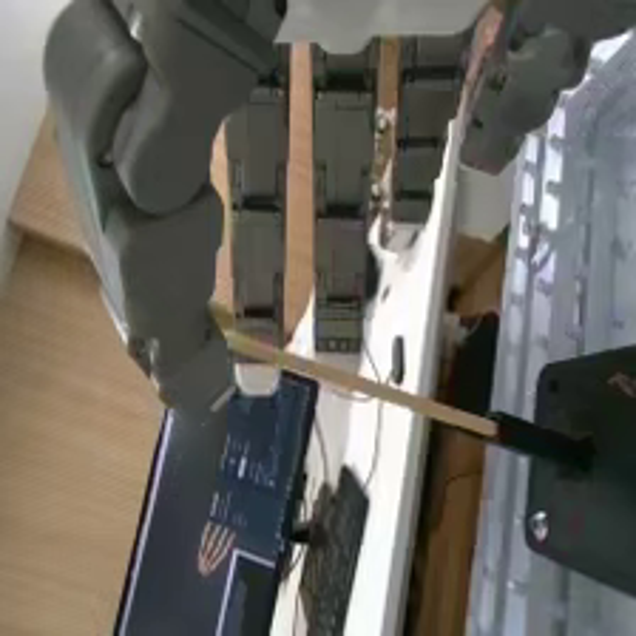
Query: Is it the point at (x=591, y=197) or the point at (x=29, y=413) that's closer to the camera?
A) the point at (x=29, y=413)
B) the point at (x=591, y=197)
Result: B)
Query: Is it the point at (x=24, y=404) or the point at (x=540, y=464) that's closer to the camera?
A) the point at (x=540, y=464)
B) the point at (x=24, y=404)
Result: A)
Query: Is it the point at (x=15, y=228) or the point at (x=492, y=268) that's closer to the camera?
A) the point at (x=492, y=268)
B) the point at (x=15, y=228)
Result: A)
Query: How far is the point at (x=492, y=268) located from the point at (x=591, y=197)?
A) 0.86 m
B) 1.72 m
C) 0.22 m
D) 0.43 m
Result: B)
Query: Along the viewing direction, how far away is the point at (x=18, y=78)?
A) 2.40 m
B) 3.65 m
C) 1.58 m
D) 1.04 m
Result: A)
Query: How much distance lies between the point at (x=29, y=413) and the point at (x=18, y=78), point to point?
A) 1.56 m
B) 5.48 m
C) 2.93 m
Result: A)
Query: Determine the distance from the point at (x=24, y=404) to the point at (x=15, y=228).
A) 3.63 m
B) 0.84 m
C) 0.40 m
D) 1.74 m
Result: B)
